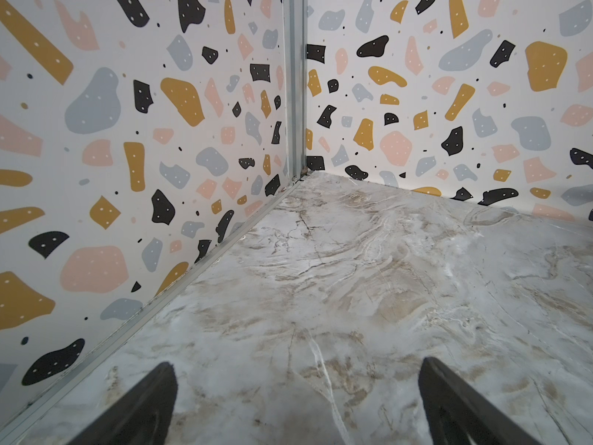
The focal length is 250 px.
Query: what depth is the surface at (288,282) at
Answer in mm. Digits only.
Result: 278
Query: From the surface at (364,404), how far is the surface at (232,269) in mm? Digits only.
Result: 190
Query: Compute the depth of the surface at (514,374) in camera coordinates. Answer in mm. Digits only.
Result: 196
